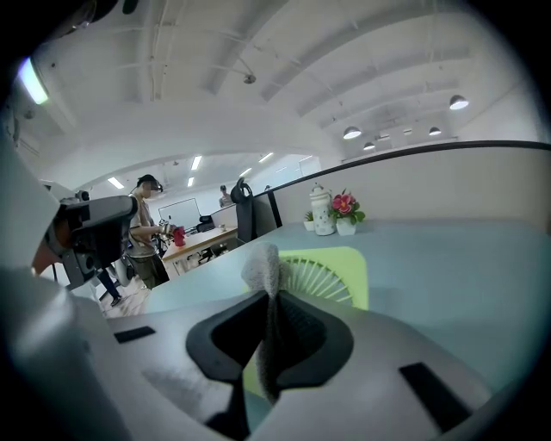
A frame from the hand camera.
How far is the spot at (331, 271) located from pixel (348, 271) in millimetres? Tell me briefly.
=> The distance from the spot at (331, 271) to pixel (348, 271) is 14mm.
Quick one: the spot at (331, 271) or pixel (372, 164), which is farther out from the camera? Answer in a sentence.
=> In this photo, of pixel (372, 164) and the spot at (331, 271), the more distant one is pixel (372, 164).
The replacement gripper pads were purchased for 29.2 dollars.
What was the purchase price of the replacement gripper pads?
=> 29.2 dollars
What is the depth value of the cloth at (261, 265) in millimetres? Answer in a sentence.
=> Seen from the camera, the cloth at (261, 265) lies at a depth of 113mm.
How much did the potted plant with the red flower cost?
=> The cost of the potted plant cannot be determined from the photo.
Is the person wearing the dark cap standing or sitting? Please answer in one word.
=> Standing
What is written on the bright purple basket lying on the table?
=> The slotted basket-like item on the table is not purple but yellow-green, and no writing is visible on it.
